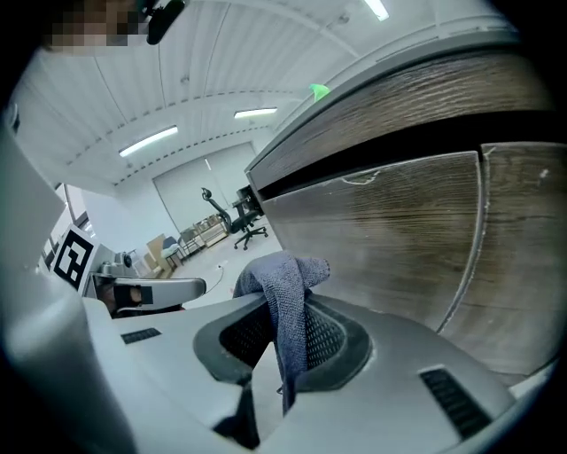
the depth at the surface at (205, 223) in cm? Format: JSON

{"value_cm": 366.2}

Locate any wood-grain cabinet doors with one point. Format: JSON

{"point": [398, 238]}

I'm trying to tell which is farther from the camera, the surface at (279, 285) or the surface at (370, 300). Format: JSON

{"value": "surface at (370, 300)"}

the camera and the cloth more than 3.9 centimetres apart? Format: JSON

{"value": true}

